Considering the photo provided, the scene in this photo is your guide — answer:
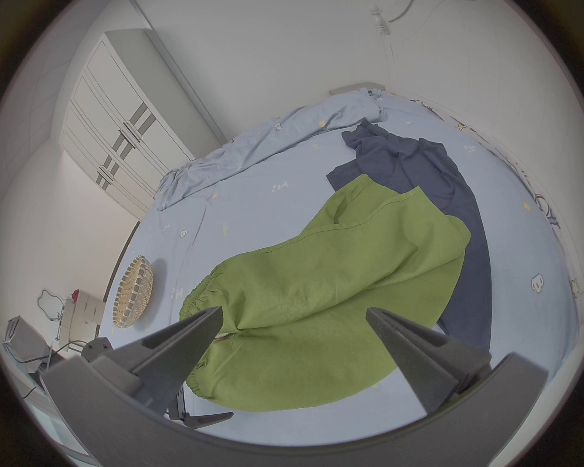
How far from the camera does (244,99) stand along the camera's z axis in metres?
1.124

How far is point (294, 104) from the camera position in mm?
1177

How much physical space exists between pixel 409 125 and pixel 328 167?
0.375m

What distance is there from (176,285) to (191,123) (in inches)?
55.49

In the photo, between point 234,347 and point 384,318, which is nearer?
point 384,318

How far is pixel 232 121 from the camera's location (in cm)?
128.7

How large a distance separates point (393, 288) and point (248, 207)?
40.1 cm

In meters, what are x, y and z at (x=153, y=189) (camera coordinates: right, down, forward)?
(-1.468, -0.464, 1.297)

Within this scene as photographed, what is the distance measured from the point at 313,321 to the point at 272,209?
286 mm

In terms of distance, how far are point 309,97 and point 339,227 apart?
1458 millimetres

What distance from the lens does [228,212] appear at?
478mm

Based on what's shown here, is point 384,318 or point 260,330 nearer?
point 384,318

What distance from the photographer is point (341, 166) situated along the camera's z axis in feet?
1.299

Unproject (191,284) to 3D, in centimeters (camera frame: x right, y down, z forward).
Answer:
(-26.6, 13.5, 36.2)

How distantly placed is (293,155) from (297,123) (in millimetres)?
182

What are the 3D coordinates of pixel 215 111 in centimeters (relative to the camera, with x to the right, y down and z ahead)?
(-73.7, -117.2, 118.3)

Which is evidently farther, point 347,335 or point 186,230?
point 186,230

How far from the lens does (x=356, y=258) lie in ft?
0.717

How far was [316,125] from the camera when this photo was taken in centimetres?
55.2

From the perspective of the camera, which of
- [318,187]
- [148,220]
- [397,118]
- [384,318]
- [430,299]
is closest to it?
[384,318]

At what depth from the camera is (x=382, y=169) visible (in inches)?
12.76

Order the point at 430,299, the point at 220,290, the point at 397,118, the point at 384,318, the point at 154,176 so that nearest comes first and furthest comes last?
the point at 384,318, the point at 430,299, the point at 220,290, the point at 397,118, the point at 154,176

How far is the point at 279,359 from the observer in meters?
0.195
